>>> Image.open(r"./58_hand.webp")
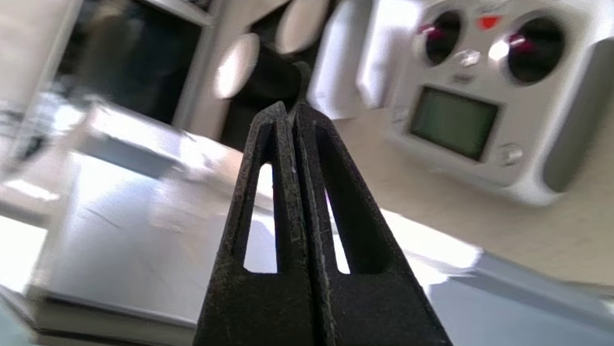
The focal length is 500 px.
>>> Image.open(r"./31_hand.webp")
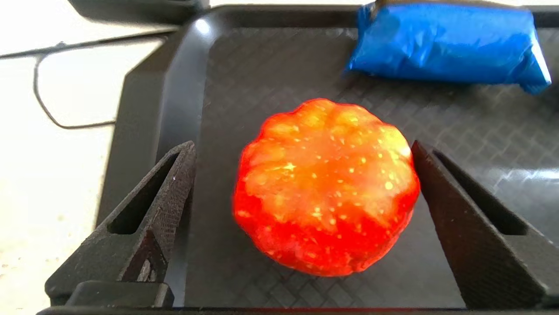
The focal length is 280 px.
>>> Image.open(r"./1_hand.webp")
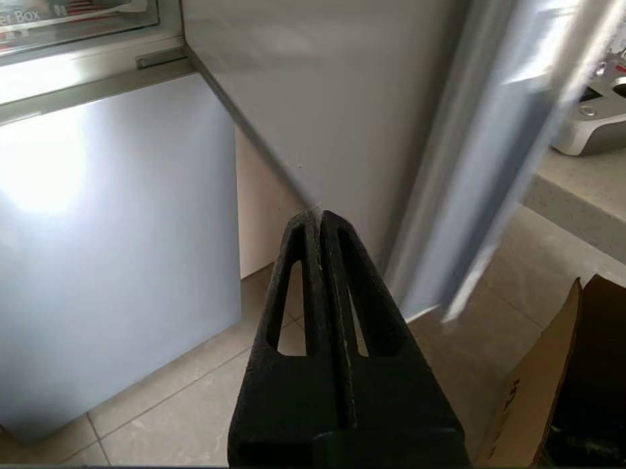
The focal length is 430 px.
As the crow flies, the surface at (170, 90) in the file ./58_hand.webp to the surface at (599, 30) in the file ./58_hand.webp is 0.762 metres.
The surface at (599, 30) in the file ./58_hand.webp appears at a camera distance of 0.352 metres.
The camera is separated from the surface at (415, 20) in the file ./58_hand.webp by 0.562 metres.
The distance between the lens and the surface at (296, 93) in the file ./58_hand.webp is 0.681 metres.
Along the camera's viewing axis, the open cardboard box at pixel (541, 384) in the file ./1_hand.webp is 0.906 metres out.
